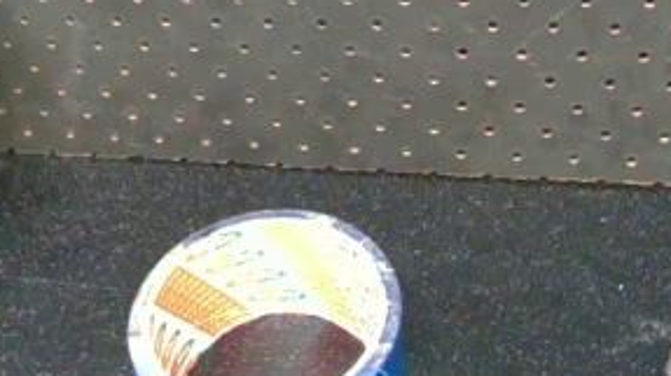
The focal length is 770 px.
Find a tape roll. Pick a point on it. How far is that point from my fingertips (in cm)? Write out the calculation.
Where the fingertips would meet: at (318, 315), depth ~ 9.9 cm
Tape roll: at (265, 318), depth ~ 30.9 cm
Forward = object depth - fingertip depth = 30.9 - 9.9 = 21.0 cm
Right of the fingertips ~ -2.1 cm
Down from the fingertips ~ 6.6 cm
Total distance = sqrt(forward**2 + right**2 + down**2) = sqrt(21.0**2 + (-2.1)**2 + 6.6**2) = 22.1 cm
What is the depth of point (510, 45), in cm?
34.6
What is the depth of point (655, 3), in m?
0.32
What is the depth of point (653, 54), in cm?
33.3
